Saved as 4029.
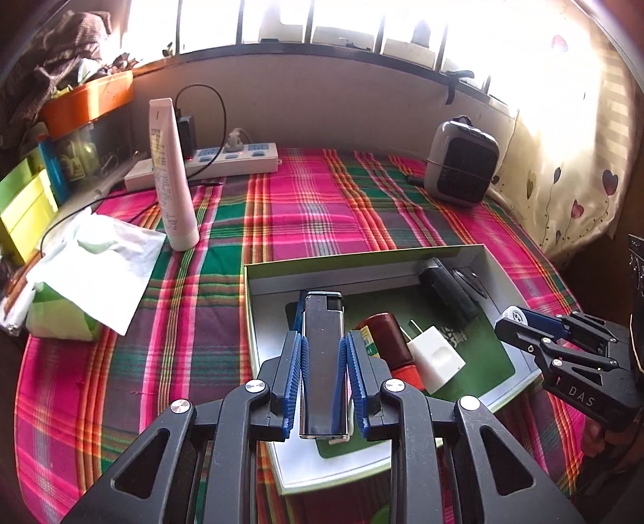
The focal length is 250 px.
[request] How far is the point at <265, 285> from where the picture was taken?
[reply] Its depth is about 18.7 centimeters.
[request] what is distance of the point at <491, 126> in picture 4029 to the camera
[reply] Roughly 42.3 centimeters from the viewpoint.
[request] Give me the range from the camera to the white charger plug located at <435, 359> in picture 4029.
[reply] 14.9 centimeters, roughly.
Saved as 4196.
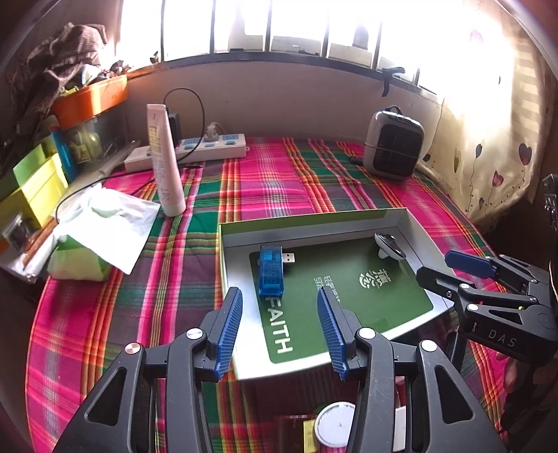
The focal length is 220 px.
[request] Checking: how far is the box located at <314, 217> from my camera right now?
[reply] I'd say 23.0 centimeters.
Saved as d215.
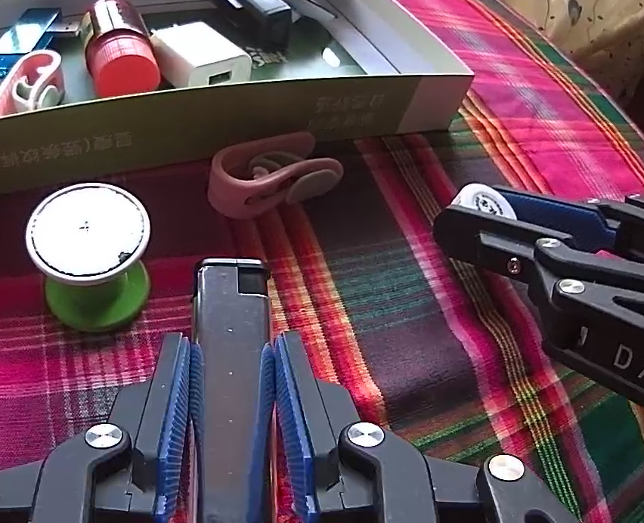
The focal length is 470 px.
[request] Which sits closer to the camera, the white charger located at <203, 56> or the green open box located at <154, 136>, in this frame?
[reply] Closer: the green open box
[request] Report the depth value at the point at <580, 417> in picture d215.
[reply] Around 15.4 centimeters.
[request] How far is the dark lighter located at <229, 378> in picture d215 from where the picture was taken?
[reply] 11.6 centimeters or so.
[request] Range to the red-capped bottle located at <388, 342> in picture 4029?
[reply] Its depth is about 14.5 centimeters.
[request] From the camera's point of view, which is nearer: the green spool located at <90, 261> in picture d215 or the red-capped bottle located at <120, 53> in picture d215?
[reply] It looks like the green spool is nearer.
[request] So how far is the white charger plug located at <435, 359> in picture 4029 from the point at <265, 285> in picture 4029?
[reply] Roughly 13.5 centimeters.
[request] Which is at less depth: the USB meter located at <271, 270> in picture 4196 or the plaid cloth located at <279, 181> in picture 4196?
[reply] The USB meter is closer to the camera.
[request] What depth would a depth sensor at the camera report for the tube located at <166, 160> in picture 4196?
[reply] That's 20.6 centimeters.
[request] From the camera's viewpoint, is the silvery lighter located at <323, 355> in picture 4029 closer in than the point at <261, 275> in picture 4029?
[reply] Yes.
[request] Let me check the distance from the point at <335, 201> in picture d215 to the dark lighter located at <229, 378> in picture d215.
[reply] Approximately 9.0 centimeters.
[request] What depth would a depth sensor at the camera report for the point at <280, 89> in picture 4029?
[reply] I'd estimate 38.8 centimeters.
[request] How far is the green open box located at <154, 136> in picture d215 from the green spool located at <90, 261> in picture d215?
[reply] Roughly 6.5 centimeters in a straight line.
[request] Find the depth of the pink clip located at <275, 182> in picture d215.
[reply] Estimated at 15.6 centimeters.
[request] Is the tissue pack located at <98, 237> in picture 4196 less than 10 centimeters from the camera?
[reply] No.
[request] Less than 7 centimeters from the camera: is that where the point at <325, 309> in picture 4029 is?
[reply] No.
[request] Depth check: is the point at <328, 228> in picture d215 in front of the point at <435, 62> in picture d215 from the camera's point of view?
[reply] Yes.
